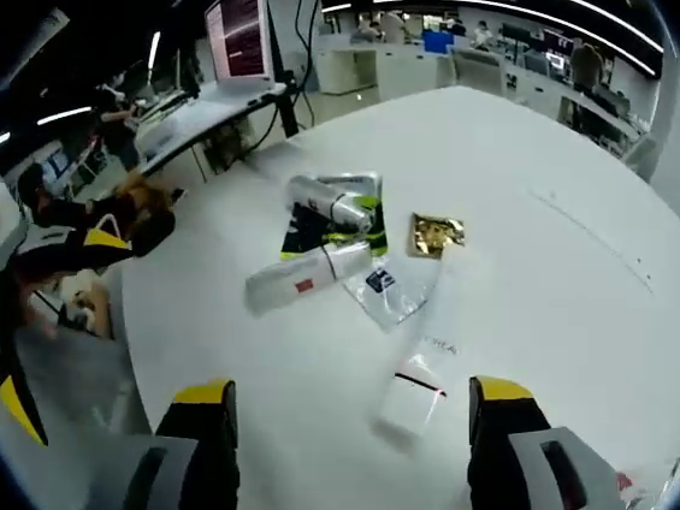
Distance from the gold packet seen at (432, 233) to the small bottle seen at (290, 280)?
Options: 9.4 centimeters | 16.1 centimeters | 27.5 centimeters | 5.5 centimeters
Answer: 16.1 centimeters
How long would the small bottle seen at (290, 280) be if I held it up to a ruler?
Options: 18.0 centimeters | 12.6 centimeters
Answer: 12.6 centimeters
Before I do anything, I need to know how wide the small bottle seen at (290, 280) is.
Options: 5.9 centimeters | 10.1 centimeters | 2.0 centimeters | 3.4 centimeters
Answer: 3.4 centimeters
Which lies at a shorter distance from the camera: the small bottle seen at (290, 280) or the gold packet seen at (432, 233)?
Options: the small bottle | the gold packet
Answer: the small bottle
